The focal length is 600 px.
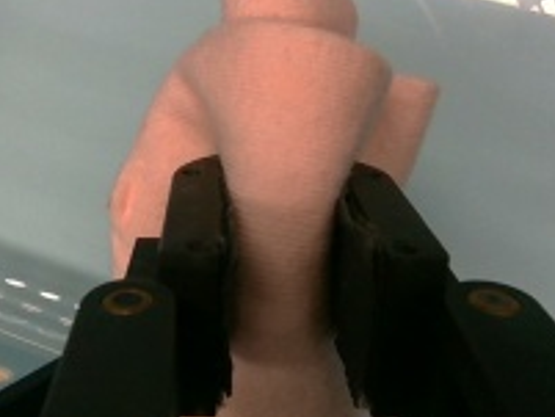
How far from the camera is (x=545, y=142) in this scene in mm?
166

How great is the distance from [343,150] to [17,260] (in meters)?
0.118

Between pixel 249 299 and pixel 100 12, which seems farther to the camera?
pixel 100 12

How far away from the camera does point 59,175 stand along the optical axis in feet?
0.560

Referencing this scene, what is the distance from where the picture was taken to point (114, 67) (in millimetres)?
168

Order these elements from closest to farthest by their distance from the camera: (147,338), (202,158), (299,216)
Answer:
(147,338) < (299,216) < (202,158)

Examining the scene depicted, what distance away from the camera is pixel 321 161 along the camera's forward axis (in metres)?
0.094

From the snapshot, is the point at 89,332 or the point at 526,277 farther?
the point at 526,277

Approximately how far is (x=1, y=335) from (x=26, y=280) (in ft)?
0.059

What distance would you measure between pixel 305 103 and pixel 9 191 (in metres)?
0.115

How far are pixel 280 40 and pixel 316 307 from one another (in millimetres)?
43

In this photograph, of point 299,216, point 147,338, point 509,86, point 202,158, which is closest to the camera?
point 147,338

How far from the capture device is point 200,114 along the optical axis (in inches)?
4.65

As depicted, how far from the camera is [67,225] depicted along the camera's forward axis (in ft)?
0.563

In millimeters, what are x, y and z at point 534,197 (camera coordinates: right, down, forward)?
(68, -3, 167)

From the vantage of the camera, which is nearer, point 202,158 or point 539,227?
point 202,158

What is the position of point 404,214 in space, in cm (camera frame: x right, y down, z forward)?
(1.8, 0.1, 8.8)

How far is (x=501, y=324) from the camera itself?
70 millimetres

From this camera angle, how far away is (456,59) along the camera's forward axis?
16.5 centimetres

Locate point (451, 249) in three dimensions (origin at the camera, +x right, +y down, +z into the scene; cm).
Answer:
(4.7, 1.1, 16.9)

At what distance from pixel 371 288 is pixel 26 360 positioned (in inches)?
4.89

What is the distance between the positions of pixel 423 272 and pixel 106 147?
0.118 m

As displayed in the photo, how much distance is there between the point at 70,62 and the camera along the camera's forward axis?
6.61 inches
